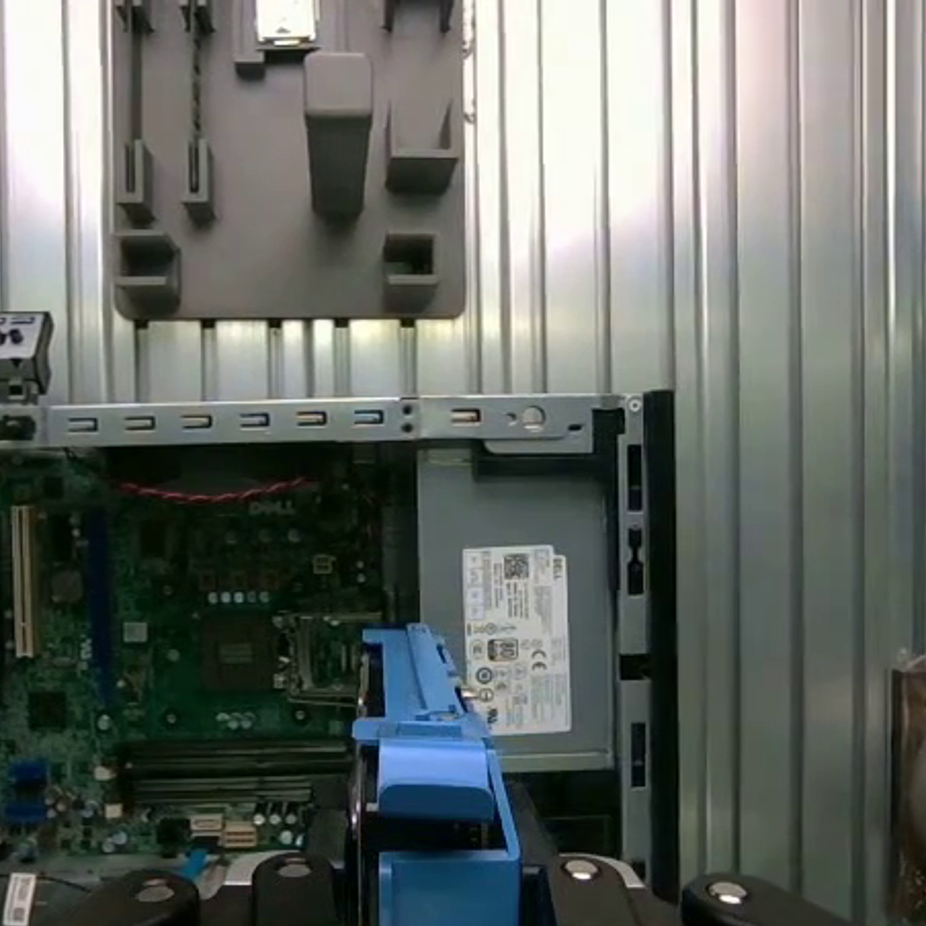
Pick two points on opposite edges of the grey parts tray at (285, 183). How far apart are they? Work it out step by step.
Actual span ≈ 19.9 cm
Opposite edges: (113, 159), (461, 159)
Span in the image = 461 - 113 = 348 px
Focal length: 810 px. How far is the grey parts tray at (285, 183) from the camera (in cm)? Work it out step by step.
Depth = focal length * actual span / span in the image = 810 * 19.9 / 348 = 46.3 cm
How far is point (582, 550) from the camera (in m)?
0.332
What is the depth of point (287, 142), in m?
0.474
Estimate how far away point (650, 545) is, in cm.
32.2
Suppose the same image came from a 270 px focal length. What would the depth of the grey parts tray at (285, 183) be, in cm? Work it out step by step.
Depth = focal length * actual span / span in the image = 270 * 19.9 / 348 = 15.4 cm
